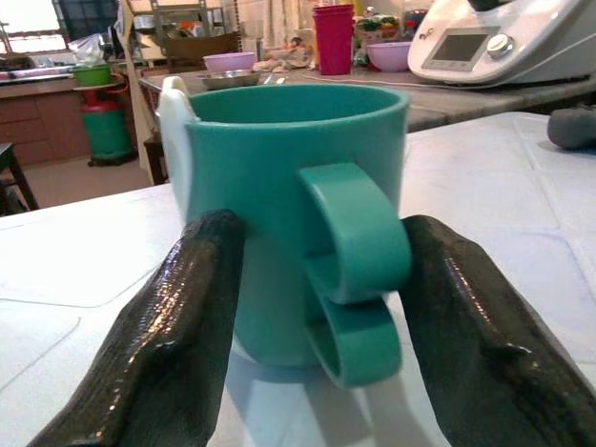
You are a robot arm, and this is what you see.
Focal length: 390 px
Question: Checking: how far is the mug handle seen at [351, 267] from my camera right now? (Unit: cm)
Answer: 7.3 cm.

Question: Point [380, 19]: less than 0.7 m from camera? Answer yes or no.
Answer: No.

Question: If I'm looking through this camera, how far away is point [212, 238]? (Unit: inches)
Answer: 3.4 in.

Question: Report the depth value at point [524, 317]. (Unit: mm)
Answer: 61 mm.

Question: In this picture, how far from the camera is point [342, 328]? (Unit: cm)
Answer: 8.1 cm.

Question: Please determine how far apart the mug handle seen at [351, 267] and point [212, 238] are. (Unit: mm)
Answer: 33 mm.

